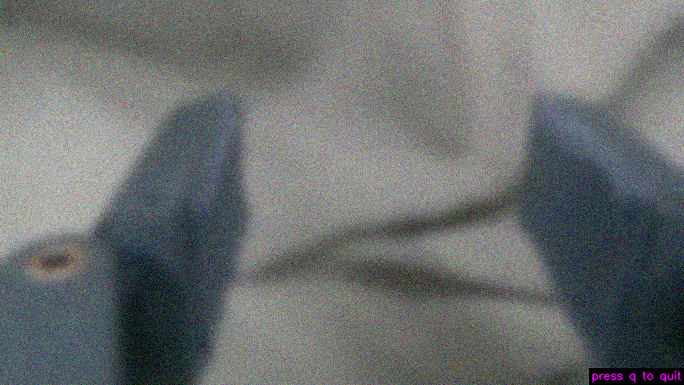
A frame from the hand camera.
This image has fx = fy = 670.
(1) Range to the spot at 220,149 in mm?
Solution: 89 millimetres
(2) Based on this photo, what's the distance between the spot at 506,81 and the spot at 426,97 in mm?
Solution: 25 millimetres
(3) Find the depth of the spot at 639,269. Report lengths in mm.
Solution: 77 millimetres
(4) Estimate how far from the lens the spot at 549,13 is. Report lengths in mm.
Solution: 207 millimetres
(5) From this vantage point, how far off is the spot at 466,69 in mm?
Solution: 206 millimetres
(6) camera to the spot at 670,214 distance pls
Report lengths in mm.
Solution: 73 millimetres
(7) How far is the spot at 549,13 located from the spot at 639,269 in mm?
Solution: 149 millimetres
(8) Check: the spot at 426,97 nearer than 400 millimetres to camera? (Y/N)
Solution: Y
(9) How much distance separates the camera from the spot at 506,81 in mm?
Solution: 205 millimetres
